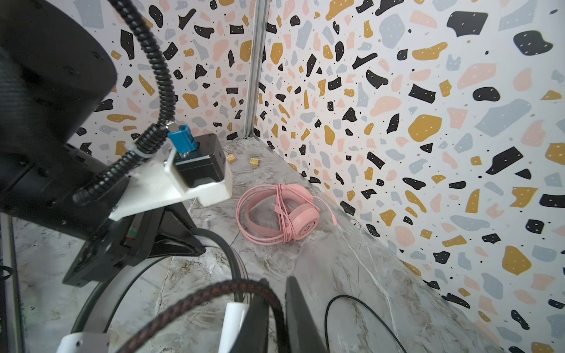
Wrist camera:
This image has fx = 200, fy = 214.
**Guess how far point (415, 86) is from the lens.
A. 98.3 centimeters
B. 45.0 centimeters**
B

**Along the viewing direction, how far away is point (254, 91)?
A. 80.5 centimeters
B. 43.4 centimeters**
A

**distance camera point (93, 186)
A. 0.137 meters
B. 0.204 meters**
A

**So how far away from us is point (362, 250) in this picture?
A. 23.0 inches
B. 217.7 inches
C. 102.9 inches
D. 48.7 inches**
A

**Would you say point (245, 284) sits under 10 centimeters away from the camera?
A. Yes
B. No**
A

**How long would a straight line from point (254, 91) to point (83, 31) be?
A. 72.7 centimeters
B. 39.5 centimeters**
A

